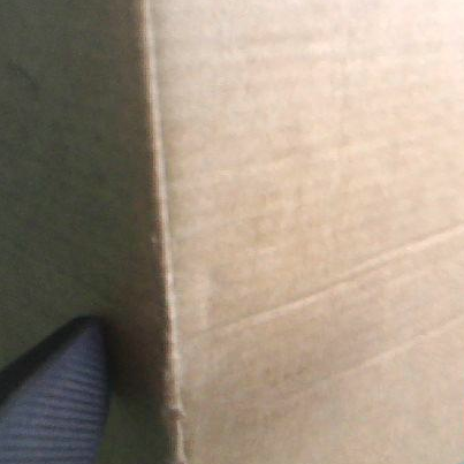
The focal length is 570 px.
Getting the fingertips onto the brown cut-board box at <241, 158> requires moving 1.1 cm to the left, 4.2 cm up and 0.3 cm forward.
